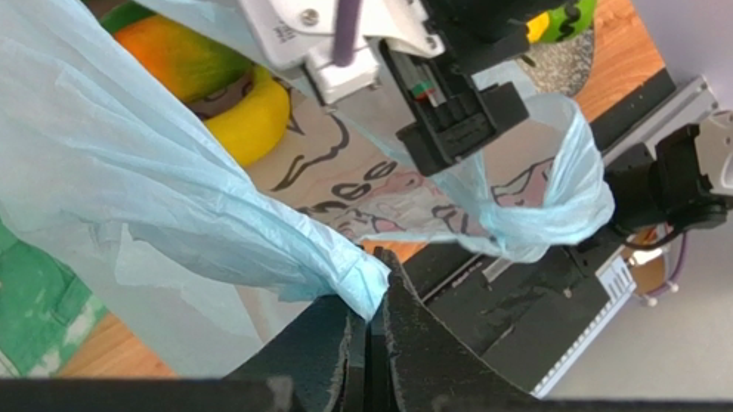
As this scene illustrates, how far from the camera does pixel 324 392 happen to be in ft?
0.24

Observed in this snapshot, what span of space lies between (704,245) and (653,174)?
211 mm

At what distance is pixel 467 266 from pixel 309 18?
0.38m

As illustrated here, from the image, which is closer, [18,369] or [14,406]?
[14,406]

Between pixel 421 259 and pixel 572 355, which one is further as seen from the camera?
pixel 572 355

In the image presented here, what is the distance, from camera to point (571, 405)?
0.03 meters

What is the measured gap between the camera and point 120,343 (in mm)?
388

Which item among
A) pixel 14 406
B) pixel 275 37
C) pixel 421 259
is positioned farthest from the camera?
pixel 421 259

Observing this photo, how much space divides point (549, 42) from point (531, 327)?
0.28 m

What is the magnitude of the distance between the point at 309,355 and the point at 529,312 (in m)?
0.51

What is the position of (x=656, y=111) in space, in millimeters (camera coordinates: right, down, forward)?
(354, -116, 768)

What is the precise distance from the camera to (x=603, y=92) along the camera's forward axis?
2.351 ft

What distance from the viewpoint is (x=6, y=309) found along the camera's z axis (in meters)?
0.34

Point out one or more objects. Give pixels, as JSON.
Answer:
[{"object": "orange-green fruit", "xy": [178, 61]}, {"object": "bag", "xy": [104, 164]}]

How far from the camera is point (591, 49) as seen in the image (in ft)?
2.26

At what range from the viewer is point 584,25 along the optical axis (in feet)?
2.01

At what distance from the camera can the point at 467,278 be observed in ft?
1.78

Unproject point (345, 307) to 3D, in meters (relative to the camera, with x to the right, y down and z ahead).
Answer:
(-0.004, 0.017, 0.108)
